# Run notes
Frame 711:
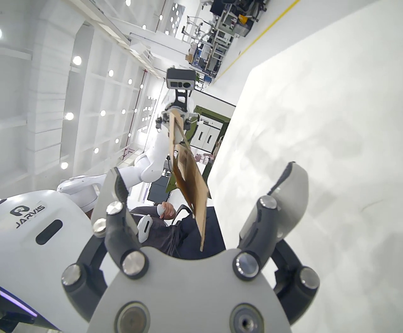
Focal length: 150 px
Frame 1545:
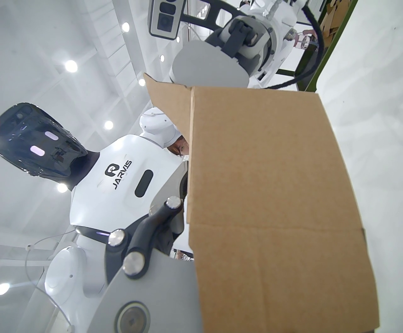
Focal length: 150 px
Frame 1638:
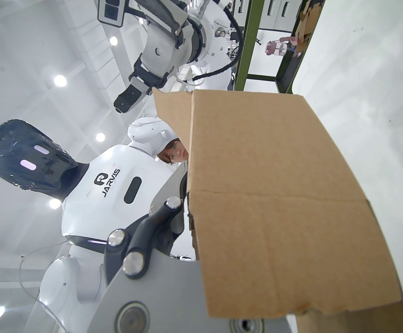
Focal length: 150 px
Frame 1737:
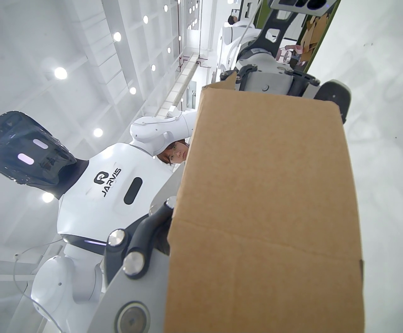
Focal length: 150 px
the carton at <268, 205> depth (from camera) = 6 cm.
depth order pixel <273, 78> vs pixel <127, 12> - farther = Pixel <127, 12>.
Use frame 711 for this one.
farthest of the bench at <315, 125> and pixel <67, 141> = Pixel <67, 141>.
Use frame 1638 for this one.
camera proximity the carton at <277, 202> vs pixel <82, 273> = The carton at <277, 202>.
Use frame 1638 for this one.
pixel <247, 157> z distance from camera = 7 cm.
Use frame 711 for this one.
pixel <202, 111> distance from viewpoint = 101 cm.
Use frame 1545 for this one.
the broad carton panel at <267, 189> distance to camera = 6 cm.
